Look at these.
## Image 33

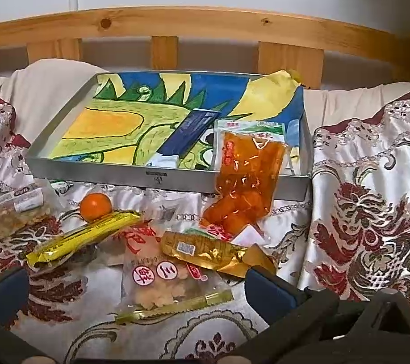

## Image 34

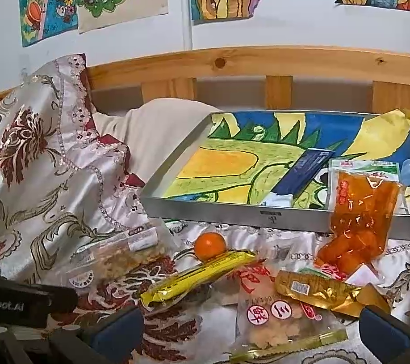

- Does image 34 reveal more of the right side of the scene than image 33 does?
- no
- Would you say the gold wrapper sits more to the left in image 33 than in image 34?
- yes
